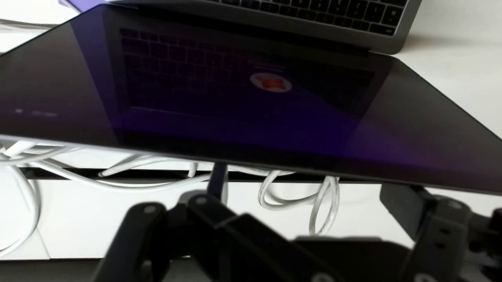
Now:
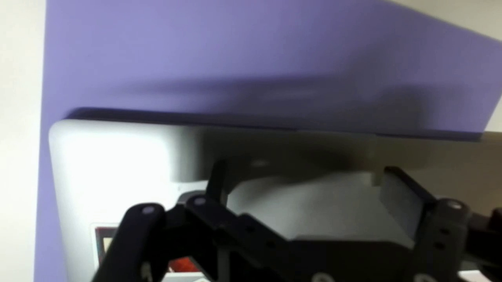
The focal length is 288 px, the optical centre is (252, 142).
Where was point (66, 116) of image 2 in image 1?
out of view
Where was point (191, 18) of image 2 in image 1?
out of view
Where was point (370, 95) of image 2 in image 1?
out of view
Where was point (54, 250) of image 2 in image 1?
out of view
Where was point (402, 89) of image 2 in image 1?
out of view
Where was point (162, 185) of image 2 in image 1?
out of view
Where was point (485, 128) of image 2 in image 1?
out of view
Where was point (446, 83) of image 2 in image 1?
out of view
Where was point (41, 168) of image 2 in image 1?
out of view
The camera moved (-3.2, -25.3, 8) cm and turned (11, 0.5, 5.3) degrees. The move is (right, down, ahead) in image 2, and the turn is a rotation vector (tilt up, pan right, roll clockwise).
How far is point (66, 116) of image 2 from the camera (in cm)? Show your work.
Same point in image 1: out of view, so can't triangulate
Estimated depth ≈ 15.2 cm
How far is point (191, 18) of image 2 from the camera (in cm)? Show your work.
Same point in image 1: out of view, so can't triangulate
Estimated depth ≈ 14.5 cm
